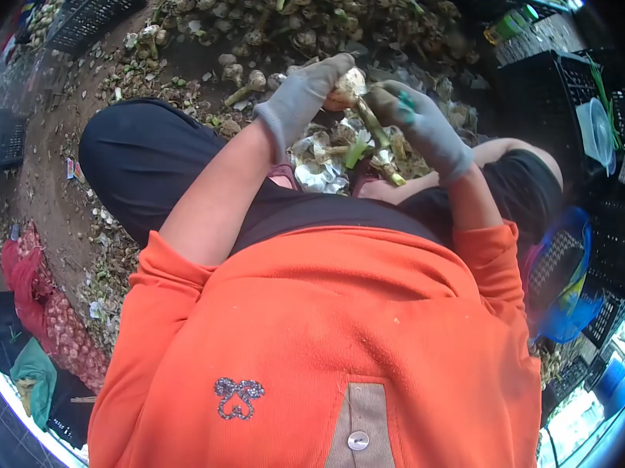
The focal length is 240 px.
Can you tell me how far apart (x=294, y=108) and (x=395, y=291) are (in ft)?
0.599

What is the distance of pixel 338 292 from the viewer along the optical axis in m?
0.148

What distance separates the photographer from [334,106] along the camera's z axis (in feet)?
0.816

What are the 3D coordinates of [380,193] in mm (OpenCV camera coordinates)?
(136, -82, 468)

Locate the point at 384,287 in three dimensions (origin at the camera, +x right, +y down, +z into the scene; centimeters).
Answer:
(4.9, 3.6, 15.8)

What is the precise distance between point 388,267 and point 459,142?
16.4 centimetres

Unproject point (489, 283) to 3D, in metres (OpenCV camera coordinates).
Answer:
(0.209, 0.055, 0.224)

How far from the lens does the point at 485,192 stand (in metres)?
0.218

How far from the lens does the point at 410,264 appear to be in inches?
7.11

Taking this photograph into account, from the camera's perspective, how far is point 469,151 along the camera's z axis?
216 mm

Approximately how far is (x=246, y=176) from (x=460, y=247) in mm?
252

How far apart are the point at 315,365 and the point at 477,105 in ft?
2.804

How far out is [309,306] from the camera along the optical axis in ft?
0.445

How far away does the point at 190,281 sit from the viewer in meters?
0.216

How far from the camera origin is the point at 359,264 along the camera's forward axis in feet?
0.571

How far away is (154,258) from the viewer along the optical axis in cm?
20.2
